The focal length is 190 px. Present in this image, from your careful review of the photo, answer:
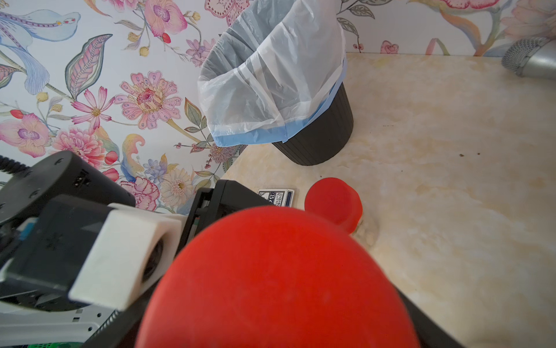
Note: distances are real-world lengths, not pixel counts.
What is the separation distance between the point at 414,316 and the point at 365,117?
0.43 metres

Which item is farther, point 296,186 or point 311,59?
point 296,186

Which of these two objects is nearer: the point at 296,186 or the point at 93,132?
the point at 296,186

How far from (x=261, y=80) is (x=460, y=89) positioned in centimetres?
35.8

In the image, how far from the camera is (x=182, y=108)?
23.06 inches

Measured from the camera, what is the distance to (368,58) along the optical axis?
518 millimetres

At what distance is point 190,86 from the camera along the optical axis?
573 millimetres

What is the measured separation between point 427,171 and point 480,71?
19.7 centimetres

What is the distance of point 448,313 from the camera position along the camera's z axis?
23.2cm

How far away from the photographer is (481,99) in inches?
12.48

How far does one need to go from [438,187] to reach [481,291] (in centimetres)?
12.7

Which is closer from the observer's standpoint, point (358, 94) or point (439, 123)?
point (439, 123)

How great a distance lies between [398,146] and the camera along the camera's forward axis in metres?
0.36

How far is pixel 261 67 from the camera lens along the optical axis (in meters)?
0.25

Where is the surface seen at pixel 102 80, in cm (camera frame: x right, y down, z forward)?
(-41.1, -19.6, 47.2)

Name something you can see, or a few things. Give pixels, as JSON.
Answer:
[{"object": "red lid", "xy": [270, 286]}]

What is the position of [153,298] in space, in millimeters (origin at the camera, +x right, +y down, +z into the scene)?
(-31, 32, 51)

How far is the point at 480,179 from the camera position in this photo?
10.66 inches
